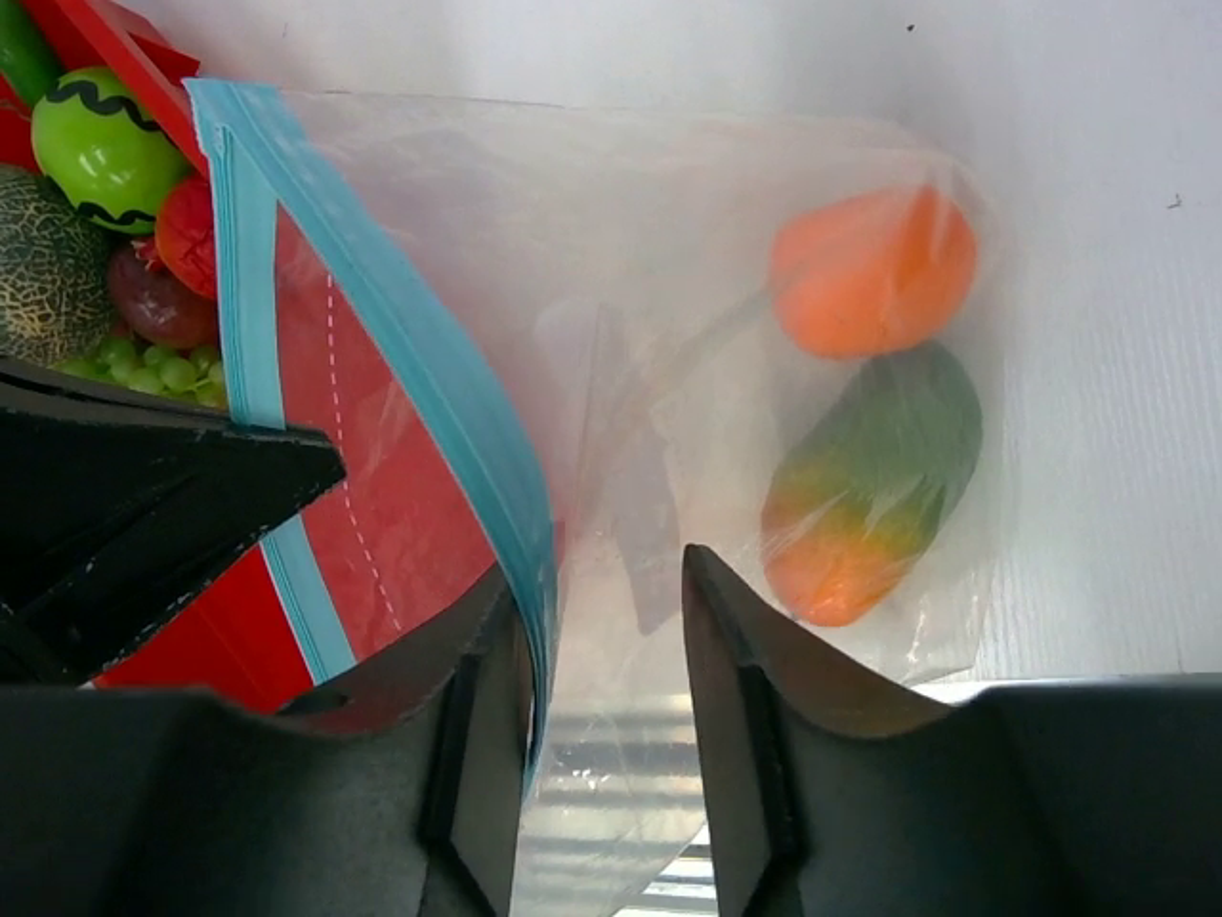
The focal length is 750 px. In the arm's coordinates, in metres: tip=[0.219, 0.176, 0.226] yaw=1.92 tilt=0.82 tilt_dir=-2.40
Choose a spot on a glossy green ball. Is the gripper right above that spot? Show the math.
Glossy green ball: pixel (100, 144)
Going straight down, the gripper lands at: (788, 456)
Offset right in the image ≈ -0.325 m
Offset up in the image ≈ 0.153 m
Image right, in the arm's axes = (cos(yaw), sin(yaw)) = (cos(1.92), sin(1.92)) = (-0.342, 0.940)
Image up, in the arm's axes = (-sin(yaw), cos(yaw)) = (-0.940, -0.342)
Move = offset right × image right + offset up × image up = -0.325 × (-0.342, 0.940) + 0.153 × (-0.940, -0.342) = (-0.033, -0.358) m
Target = tip + move = (0.219, 0.176) + (-0.033, -0.358) = (0.186, -0.182) m
Length of the move = √((-0.033)² + (-0.358)²) = 0.360 m
Lined up (within 0.02 m)? 0.360 ≥ 0.02, so no
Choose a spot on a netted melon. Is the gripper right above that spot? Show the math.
Netted melon: pixel (58, 316)
Going straight down, the gripper lands at: (788, 456)
Offset right in the image ≈ -0.372 m
Offset up in the image ≈ 0.073 m
Image right, in the arm's axes = (cos(yaw), sin(yaw)) = (cos(1.92), sin(1.92)) = (-0.342, 0.940)
Image up, in the arm's axes = (-sin(yaw), cos(yaw)) = (-0.940, -0.342)
Move = offset right × image right + offset up × image up = -0.372 × (-0.342, 0.940) + 0.073 × (-0.940, -0.342) = (0.059, -0.375) m
Target = tip + move = (0.219, 0.176) + (0.059, -0.375) = (0.278, -0.199) m
Length of the move = √(0.059² + (-0.375)²) = 0.380 m
Lined up (within 0.02 m)? 0.380 ≥ 0.02, so no
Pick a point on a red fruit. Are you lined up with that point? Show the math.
Red fruit: pixel (184, 237)
Going straight down, the gripper lands at: (788, 456)
Offset right in the image ≈ -0.286 m
Offset up in the image ≈ 0.107 m
Image right, in the arm's axes = (cos(yaw), sin(yaw)) = (cos(1.92), sin(1.92)) = (-0.342, 0.940)
Image up, in the arm's axes = (-sin(yaw), cos(yaw)) = (-0.940, -0.342)
Move = offset right × image right + offset up × image up = -0.286 × (-0.342, 0.940) + 0.107 × (-0.940, -0.342) = (-0.003, -0.305) m
Target = tip + move = (0.219, 0.176) + (-0.003, -0.305) = (0.216, -0.129) m
Length of the move = √((-0.003)² + (-0.305)²) = 0.305 m
Lined up (within 0.02 m)? 0.305 ≥ 0.02, so no
